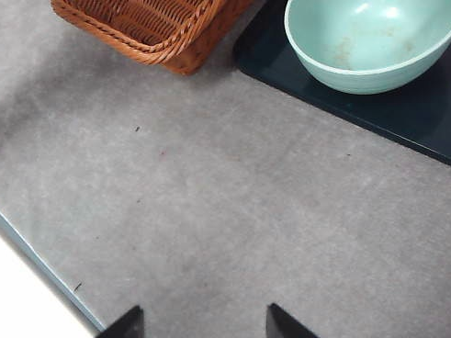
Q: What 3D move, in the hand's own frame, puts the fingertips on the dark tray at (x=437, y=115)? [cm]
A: 16.9 to the right / 3.3 up / 20.4 forward
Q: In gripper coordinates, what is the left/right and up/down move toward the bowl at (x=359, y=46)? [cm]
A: 12.8 to the right / 8.1 up
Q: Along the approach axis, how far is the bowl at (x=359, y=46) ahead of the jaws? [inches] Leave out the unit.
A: 10.5
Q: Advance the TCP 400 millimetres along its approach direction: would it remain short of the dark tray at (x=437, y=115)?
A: no
